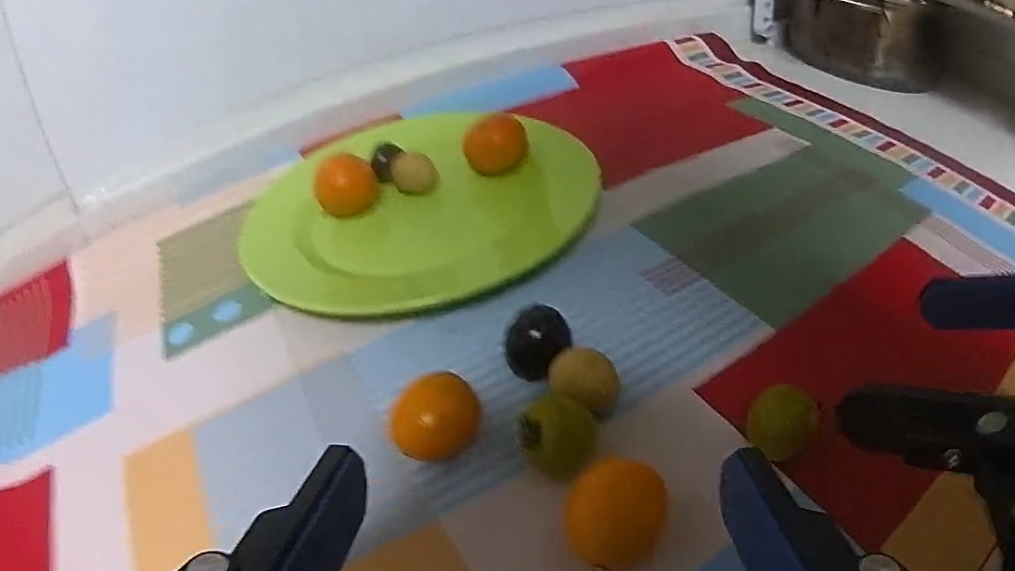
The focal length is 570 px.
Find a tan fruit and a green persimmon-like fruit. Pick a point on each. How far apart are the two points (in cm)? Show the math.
Tan fruit: pixel (584, 378), depth ≈ 20.9 cm
Green persimmon-like fruit: pixel (559, 434), depth ≈ 19.0 cm
Difference in the image plane ≈ 1.9 cm
Depth difference = 20.9 - 19.0 = 1.9 cm
Distance = √(difference in the image plane² + depth difference²) = √(1.9² + 1.9²) = 2.7 cm
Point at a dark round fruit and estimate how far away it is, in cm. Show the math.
Pixel: (538, 341)
Edges: (511, 371), (558, 311)
Span in the image = √((558 - 511)² + (371 - 311)²) = 76 px
Actual span ≈ 3.1 cm
Depth = focal length × actual span / span in the image = 570 × 3.1 / 76 = 23.2 cm
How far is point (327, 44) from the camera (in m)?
0.385
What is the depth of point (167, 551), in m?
0.176
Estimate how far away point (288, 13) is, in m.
0.354
